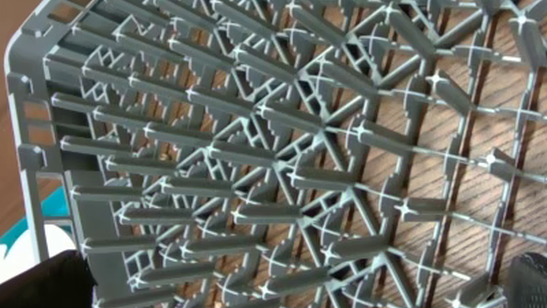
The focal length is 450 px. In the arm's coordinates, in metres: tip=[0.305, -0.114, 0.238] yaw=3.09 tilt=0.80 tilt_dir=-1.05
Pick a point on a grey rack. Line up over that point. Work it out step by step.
Grey rack: at (175, 110)
Spot straight below the gripper: (474, 233)
Error right in the picture ≈ -0.284 m
Error up in the picture ≈ 0.115 m
Picture right, in the arm's axes = (cos(yaw), sin(yaw)) = (cos(3.09), sin(3.09)) = (-0.999, 0.052)
Picture up, in the arm's axes = (-sin(yaw), cos(yaw)) = (-0.052, -0.999)
Move = error right × picture right + error up × picture up = -0.284 × (-0.999, 0.052) + 0.115 × (-0.052, -0.999) = (0.278, -0.130) m
Goal = tip + move = (0.305, -0.114) + (0.278, -0.130) = (0.583, -0.244) m
Distance to move = √(0.278² + (-0.130)²) = 0.307 m
Lined up before moving (within 0.02 m)? 0.307 ≥ 0.02, so no
